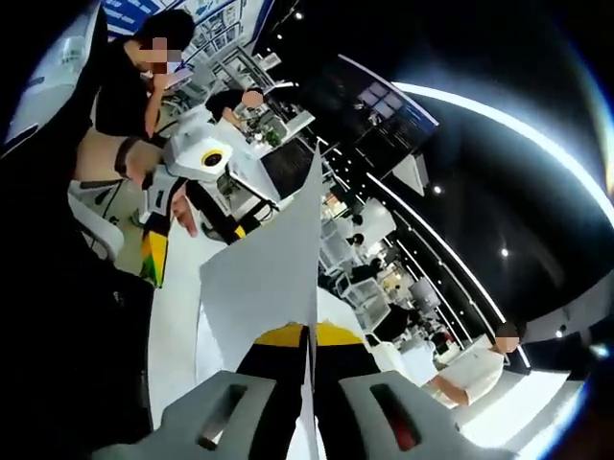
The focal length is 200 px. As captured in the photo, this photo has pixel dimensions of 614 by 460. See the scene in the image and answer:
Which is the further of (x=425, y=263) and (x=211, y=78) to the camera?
(x=425, y=263)

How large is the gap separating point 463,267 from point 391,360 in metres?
3.73

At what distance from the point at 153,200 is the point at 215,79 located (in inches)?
172.51

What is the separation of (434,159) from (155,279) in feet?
11.16

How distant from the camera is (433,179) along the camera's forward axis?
2.93 m

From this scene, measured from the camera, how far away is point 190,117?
0.570 feet

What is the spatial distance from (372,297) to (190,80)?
4.42 metres

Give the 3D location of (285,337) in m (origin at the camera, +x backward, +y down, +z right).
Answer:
(-0.090, 0.053, -0.011)

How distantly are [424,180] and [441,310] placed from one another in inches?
163.36

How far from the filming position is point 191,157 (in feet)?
0.60

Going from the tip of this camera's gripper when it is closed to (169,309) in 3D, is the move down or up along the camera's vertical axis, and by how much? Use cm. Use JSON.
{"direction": "down", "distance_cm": 7.3}

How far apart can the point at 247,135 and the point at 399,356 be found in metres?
2.65

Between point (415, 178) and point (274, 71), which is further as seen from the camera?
point (274, 71)

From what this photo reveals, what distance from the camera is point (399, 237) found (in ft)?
18.39

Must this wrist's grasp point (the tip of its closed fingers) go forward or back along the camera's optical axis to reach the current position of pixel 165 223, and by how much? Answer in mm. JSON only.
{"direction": "forward", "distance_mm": 32}

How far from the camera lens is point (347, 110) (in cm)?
70.6

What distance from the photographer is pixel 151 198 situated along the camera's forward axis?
0.16 m

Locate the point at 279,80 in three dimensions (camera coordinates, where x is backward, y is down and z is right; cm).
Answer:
(-379.7, -362.5, -66.8)

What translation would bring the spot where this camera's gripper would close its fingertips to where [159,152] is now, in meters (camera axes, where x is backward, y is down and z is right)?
(-0.053, -0.151, -0.189)

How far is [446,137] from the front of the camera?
1.96m

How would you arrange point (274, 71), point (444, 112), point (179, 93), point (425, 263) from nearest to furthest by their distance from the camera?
point (444, 112) < point (179, 93) < point (274, 71) < point (425, 263)

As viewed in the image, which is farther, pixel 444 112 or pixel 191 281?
pixel 444 112

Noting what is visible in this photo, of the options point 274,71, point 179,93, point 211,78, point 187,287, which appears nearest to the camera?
point 187,287

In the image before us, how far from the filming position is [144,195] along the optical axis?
0.511ft

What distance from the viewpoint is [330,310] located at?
0.93 m

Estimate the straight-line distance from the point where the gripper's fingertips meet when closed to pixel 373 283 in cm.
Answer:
267.0

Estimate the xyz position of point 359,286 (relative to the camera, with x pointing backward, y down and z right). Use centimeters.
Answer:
(-266.9, 74.4, 71.5)
